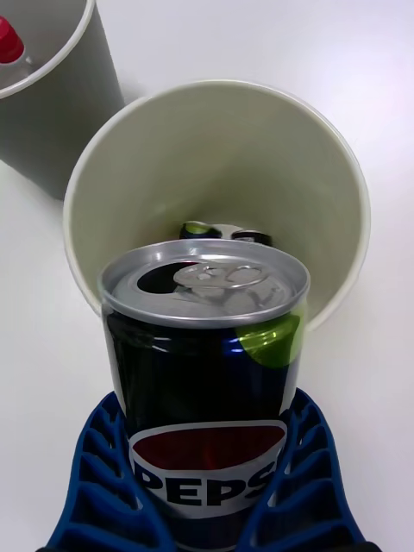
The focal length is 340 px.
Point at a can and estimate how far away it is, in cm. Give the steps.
Position in the image: (191, 228)
Edges: (180, 229), (218, 229)
Size in the image = 218 - 180 = 38 px
True size ~ 4.7 cm
Distance = focal length * true size / size in the image = 340 * 4.7 / 38 = 42.1 cm
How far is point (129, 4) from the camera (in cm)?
56.1
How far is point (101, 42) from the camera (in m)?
0.316
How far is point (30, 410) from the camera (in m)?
0.417
